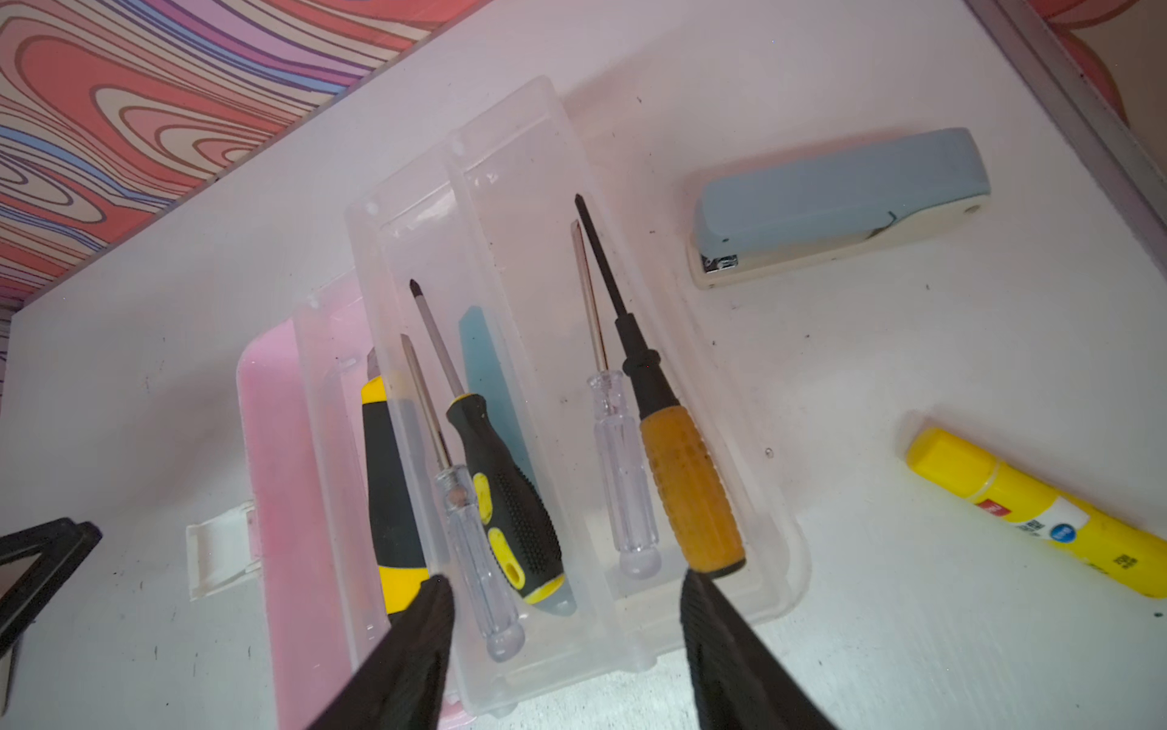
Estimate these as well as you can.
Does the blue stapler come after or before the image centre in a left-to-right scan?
after
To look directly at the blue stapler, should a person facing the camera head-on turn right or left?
left
